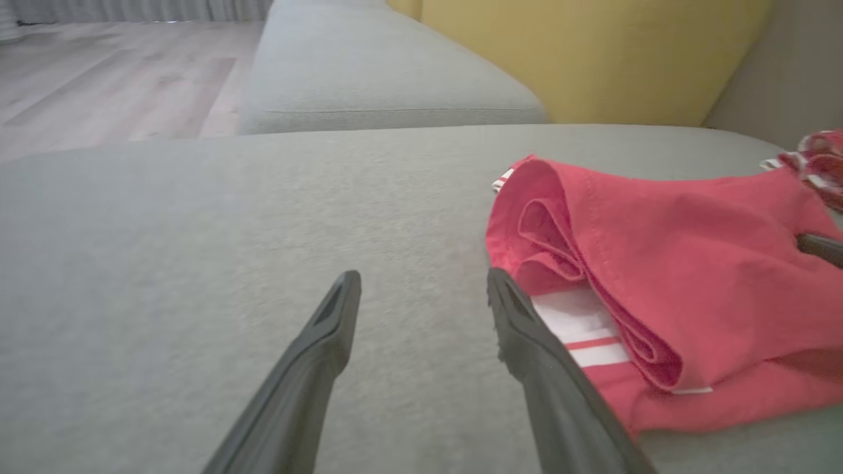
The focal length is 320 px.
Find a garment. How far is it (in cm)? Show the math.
Position in the image: (691, 263)
Opposite edges: (664, 180), (664, 429)
Span in the image = 429 − 180 = 249 px
Physical span ≈ 11.5 cm
Distance = focal length × physical span / span in the image = 320 × 11.5 / 249 = 14.8 cm
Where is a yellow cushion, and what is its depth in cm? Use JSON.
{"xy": [593, 59], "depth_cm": 54.7}
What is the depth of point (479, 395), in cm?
13.6
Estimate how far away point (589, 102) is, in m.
0.578
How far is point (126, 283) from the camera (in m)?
0.162
